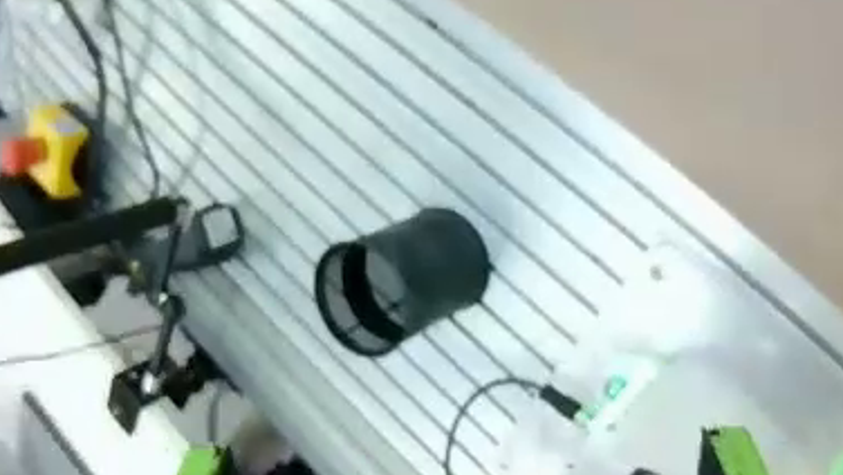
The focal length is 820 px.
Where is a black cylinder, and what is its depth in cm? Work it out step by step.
Location: (391, 281)
Endpoints: (321, 315), (486, 248)
Apparent span = √((486 − 321)² + (315 − 248)²) = 178 px
Actual span ≈ 12.4 cm
Depth = focal length × actual span ÷ apparent span = 820 × 12.4 ÷ 178 = 57.1 cm
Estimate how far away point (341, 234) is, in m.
0.662
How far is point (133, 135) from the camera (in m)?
0.796
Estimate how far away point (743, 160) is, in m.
0.321
